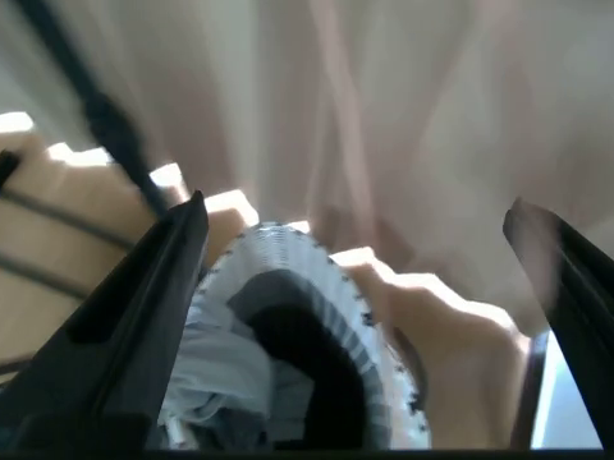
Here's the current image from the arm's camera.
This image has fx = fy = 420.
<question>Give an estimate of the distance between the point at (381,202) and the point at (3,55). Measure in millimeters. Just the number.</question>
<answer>750</answer>
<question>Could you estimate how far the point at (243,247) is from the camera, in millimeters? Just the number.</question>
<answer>665</answer>
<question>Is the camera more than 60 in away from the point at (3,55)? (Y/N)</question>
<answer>N</answer>
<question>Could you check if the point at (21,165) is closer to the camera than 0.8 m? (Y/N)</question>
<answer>N</answer>
